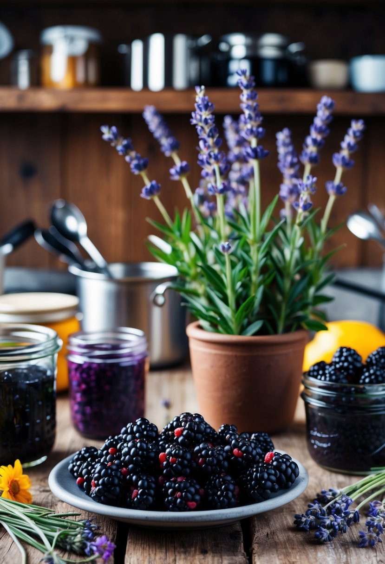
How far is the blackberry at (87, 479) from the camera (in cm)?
69.9
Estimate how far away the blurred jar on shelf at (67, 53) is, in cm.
167.1
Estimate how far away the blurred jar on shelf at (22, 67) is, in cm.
173.1
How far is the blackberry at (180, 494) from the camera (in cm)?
63.5
